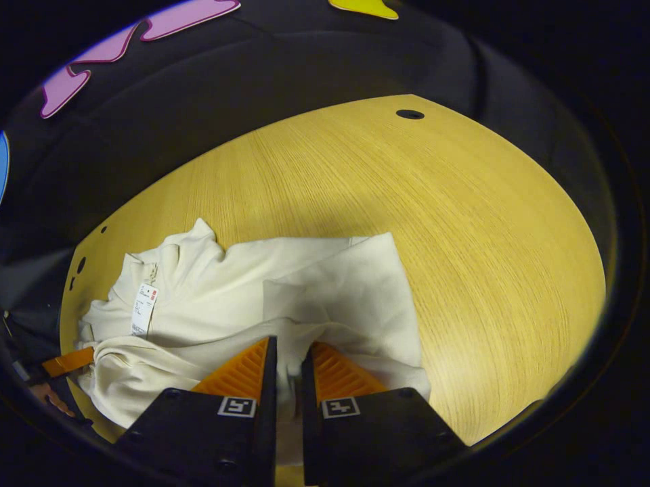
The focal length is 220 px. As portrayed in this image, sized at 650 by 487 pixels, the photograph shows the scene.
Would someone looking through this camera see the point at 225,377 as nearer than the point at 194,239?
Yes

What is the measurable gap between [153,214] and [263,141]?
0.251 metres

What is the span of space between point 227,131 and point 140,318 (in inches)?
16.00

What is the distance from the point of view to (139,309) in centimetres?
17.4

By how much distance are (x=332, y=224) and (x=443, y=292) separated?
0.126 metres

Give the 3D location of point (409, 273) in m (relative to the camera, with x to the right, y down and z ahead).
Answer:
(0.073, 0.028, 0.172)

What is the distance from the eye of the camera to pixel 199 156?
371 mm

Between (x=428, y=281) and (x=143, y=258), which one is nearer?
(x=428, y=281)

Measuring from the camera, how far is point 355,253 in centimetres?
17.3

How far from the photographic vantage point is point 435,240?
0.184 metres

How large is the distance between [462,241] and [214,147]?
471 mm

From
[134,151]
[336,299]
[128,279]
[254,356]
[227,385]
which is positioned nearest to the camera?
[227,385]

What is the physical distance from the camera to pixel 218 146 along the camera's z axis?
1.239 feet

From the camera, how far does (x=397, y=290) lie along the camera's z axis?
0.154m

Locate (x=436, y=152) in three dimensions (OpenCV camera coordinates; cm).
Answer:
(16.5, -14.4, 25.4)

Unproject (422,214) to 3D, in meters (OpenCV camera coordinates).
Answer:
(0.099, -0.033, 0.202)

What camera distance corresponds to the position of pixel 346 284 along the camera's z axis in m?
0.163

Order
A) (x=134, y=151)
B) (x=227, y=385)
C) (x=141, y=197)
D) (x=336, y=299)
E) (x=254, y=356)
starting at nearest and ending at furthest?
1. (x=227, y=385)
2. (x=254, y=356)
3. (x=336, y=299)
4. (x=134, y=151)
5. (x=141, y=197)

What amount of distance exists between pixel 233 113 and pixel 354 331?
0.435 meters

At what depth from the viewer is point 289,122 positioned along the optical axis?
0.375 metres

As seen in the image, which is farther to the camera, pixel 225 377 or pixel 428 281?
pixel 428 281

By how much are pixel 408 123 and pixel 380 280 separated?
33.0 centimetres

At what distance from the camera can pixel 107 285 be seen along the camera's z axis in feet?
0.721
